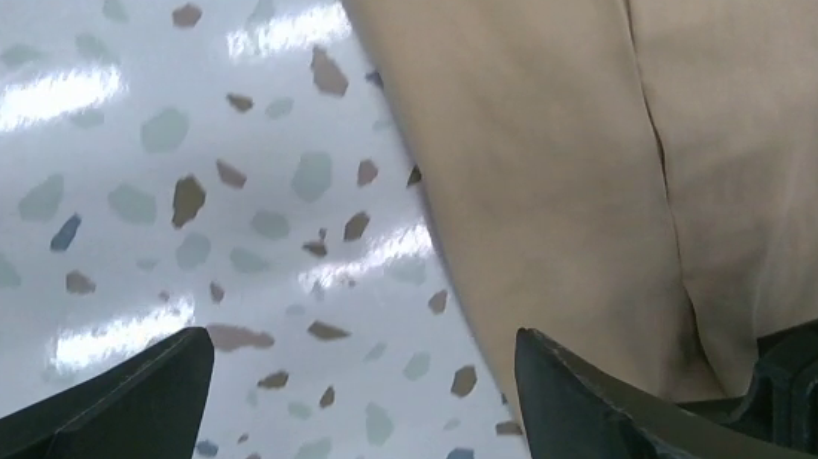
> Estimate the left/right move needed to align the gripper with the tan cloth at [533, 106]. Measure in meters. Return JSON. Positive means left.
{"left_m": -0.069}
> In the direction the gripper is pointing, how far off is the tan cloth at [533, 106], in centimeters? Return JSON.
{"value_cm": 12.9}
